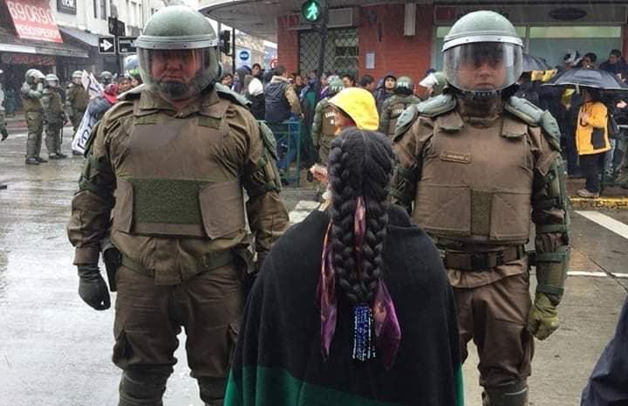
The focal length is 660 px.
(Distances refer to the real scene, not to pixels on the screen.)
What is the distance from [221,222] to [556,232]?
1443mm

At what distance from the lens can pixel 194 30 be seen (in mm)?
2809

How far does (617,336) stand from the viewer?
1.58 m

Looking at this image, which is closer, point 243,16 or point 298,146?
point 298,146

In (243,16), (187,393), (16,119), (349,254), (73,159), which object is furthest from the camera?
(16,119)

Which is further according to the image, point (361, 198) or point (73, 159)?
point (73, 159)

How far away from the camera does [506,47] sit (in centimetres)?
286

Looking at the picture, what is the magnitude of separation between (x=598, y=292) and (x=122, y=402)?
4273 mm

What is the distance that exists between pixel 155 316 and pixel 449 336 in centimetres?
144

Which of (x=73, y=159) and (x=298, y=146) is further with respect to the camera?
(x=73, y=159)

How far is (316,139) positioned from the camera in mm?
9227

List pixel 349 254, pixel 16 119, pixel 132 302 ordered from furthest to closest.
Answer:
1. pixel 16 119
2. pixel 132 302
3. pixel 349 254

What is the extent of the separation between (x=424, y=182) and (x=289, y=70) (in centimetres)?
1469

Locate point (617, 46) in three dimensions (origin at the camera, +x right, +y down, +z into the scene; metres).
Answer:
(6.57, -3.39, 14.36)

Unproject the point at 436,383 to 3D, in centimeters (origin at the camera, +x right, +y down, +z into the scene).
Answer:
(33, 48, 177)

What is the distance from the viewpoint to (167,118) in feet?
9.17

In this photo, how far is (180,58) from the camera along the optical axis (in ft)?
9.21

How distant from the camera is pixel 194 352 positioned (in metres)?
2.89

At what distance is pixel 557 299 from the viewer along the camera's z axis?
284 cm

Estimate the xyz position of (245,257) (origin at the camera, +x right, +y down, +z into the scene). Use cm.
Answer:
(-30, 24, 293)

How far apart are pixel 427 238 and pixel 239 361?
64cm

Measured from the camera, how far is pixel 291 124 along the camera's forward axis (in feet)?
35.9

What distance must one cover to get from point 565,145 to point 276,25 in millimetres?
11180
